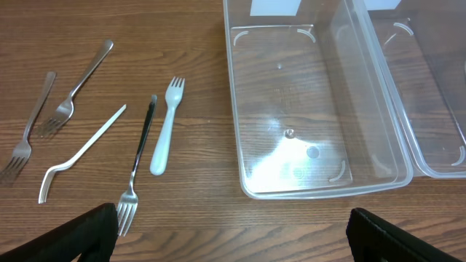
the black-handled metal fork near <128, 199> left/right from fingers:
14.0 cm left.
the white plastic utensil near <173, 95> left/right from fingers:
9.2 cm left.
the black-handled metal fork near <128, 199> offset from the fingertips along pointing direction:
17.2 cm.
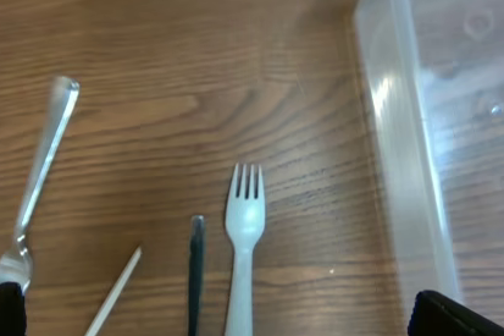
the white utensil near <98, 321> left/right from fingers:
8.2 cm left.
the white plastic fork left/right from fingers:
1.7 cm right.
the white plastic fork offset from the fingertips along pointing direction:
14.5 cm.
